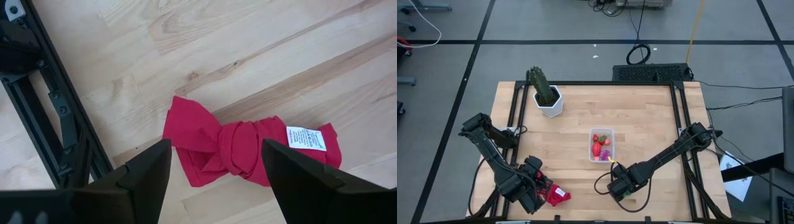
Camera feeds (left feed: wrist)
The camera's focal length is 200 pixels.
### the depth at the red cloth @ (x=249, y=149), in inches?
8.6 inches

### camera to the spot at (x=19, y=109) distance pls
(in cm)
26.1 centimetres

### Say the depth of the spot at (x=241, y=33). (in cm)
25.4 centimetres

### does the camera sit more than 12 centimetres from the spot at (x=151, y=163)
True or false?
false

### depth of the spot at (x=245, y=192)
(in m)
0.274 metres

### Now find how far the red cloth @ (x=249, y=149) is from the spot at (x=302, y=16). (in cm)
17.7 centimetres

